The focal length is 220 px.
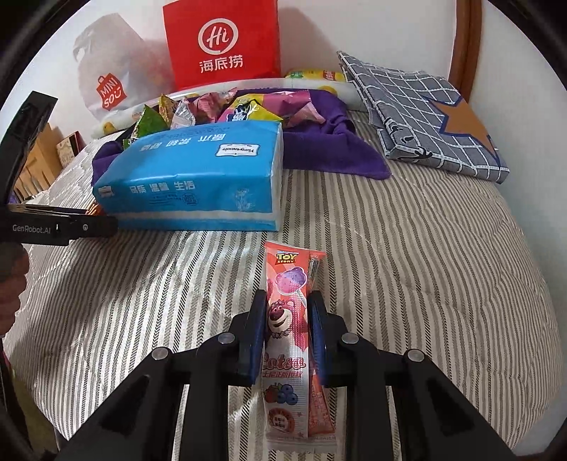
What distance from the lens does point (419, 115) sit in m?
0.258

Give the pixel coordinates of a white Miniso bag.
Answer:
[106, 84]

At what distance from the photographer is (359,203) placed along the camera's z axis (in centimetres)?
18.2

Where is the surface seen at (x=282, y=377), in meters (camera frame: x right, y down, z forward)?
(-0.002, 0.059, 0.082)

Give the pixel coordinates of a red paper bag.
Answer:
(222, 42)

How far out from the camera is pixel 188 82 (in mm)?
339

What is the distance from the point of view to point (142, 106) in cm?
31.7

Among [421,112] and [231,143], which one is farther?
[421,112]

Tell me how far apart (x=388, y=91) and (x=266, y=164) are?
1.090 feet

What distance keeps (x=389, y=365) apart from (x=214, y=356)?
6.1 centimetres

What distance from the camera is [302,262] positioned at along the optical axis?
0.383 ft

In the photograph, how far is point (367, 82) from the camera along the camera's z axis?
248 mm

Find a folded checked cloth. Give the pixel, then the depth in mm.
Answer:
(421,106), 277 mm

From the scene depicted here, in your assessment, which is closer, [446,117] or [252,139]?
[252,139]

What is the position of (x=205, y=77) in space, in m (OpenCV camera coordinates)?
(-0.171, -0.339, 0.334)

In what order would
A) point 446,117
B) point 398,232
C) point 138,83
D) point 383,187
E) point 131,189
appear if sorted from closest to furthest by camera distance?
1. point 131,189
2. point 398,232
3. point 383,187
4. point 446,117
5. point 138,83

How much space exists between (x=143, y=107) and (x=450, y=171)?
1.862ft

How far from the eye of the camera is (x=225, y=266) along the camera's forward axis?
145 mm

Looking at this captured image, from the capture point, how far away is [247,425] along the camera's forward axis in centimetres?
8.5

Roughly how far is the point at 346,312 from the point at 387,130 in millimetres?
219
